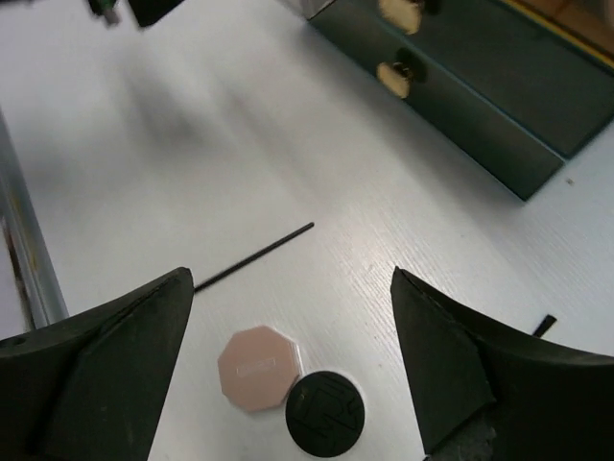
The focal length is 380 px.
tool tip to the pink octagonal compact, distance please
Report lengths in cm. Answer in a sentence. It measures 18.1 centimeters.
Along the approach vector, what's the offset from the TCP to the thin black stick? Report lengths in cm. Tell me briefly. Something like 13.3 centimeters.
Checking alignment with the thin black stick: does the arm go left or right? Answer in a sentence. Pretty sure it's left.
